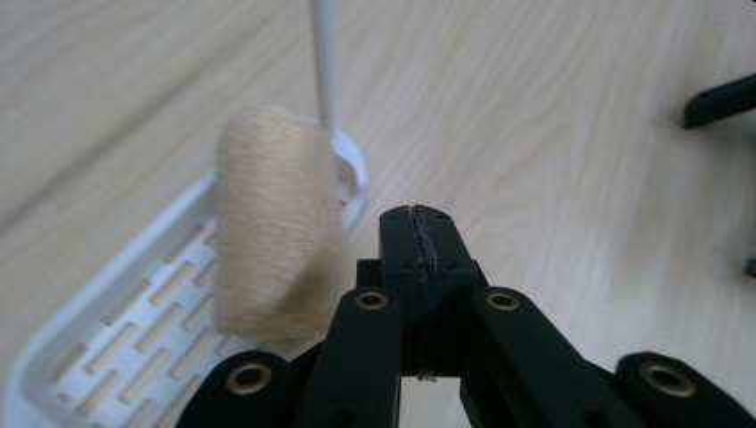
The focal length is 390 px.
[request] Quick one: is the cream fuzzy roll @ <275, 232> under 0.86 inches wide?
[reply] no
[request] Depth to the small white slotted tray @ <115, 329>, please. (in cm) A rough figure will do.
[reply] I'd say 16 centimetres.
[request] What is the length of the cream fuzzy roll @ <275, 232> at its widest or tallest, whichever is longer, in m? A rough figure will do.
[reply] That's around 0.08 metres.
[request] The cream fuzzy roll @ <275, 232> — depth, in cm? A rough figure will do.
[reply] Depth: 13 centimetres.
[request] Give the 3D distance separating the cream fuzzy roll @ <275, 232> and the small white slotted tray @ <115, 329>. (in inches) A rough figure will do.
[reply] They're about 3 inches apart.
